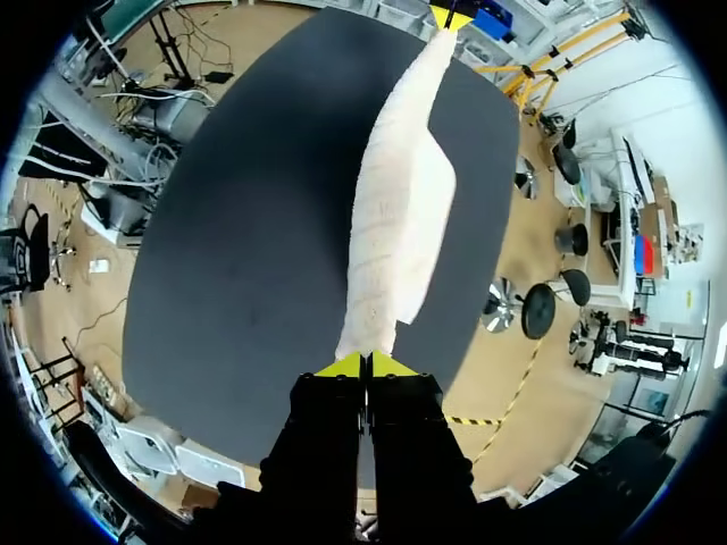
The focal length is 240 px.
<question>In this picture, how far from the camera is the spot at pixel (x=208, y=122), in m?</question>
<answer>about 0.331m</answer>
<question>Which is at less depth: the spot at pixel (x=527, y=279) or the spot at pixel (x=408, y=116)?</question>
<answer>the spot at pixel (x=408, y=116)</answer>
<question>Now find how far the spot at pixel (x=203, y=337) is from the spot at pixel (x=373, y=82). [m]</question>
<answer>about 0.614m</answer>
<question>With the spot at pixel (x=203, y=337) as zero, what's the depth of the spot at pixel (x=373, y=82), in m?</question>
<answer>about 0.078m</answer>
<question>The spot at pixel (x=182, y=377) is how far from the camera, in m?</question>
<answer>about 0.316m</answer>
<question>Guess how far the spot at pixel (x=224, y=361) is from the lens. [m]</question>
<answer>about 0.341m</answer>
